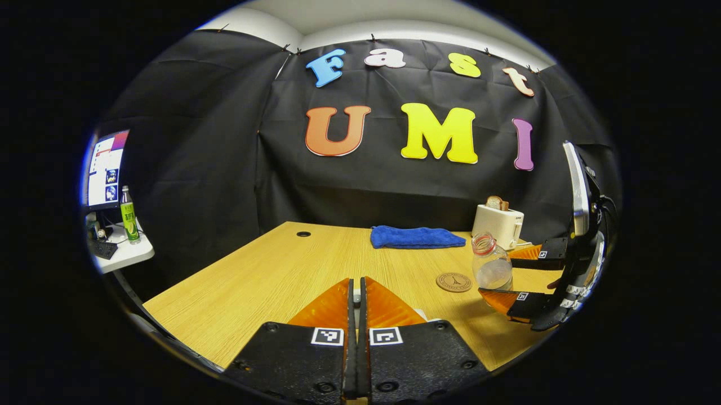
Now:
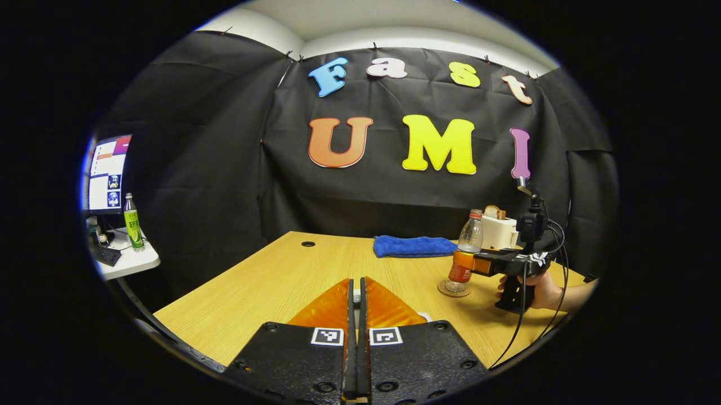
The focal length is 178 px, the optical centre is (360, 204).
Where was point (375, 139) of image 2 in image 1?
[374, 127]
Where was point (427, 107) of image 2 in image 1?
[426, 95]
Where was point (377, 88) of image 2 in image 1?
[375, 77]
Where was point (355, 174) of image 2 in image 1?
[352, 162]
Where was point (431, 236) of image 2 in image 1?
[430, 227]
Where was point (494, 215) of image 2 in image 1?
[497, 206]
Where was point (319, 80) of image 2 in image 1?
[316, 71]
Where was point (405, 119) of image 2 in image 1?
[404, 107]
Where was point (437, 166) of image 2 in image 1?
[437, 155]
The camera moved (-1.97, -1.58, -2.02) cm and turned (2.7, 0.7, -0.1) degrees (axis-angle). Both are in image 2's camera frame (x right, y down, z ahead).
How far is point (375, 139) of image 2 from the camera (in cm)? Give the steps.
Match in image 1: (374, 127)
Lens distortion: too large to triangulate
Depth by eye ≈ 77.0 cm
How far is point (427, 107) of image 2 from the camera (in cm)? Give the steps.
Match in image 1: (426, 95)
Lens distortion: too large to triangulate
Depth by eye ≈ 70.6 cm
